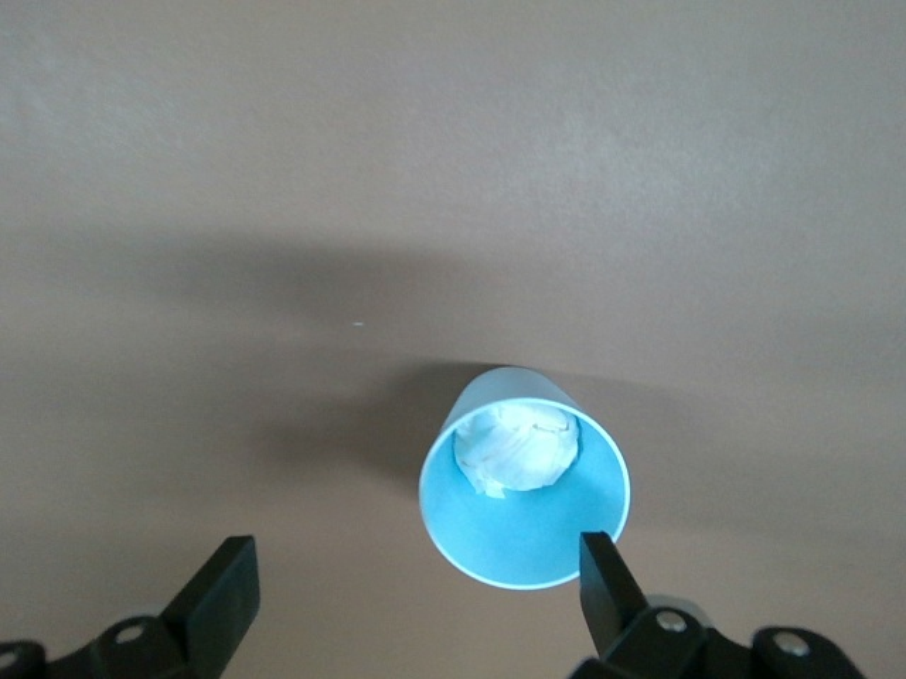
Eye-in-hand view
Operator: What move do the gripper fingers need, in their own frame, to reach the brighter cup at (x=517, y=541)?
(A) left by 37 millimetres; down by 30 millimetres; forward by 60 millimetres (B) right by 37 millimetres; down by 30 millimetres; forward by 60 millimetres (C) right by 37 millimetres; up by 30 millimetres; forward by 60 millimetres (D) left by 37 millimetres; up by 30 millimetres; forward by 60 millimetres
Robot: B
